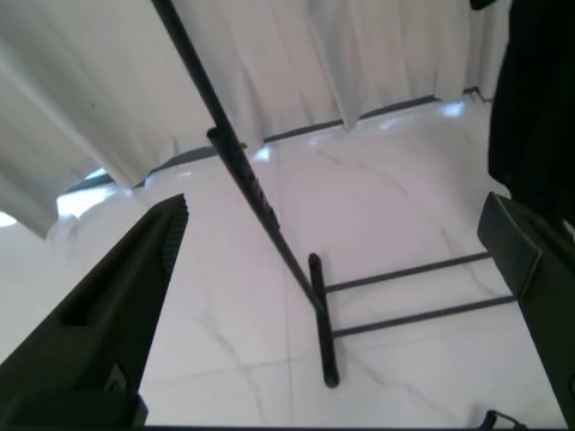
Euclidean distance the spot at <312, 384> to the spot at <96, 79> (feet) = 4
direct distance the spot at <82, 246>–the spot at <461, 226> (feet) = 5
which farther the spot at <96, 79> or the spot at <71, 234> = spot at <71, 234>
estimated depth of the spot at <388, 225> (feet) = 4
distance from the spot at <252, 352> to the spot at <388, 225> (feet) = 2
measured depth of the spot at <312, 384> (feet) = 3
closer to viewer the spot at <252, 352> vs the spot at <82, 246> = spot at <252, 352>
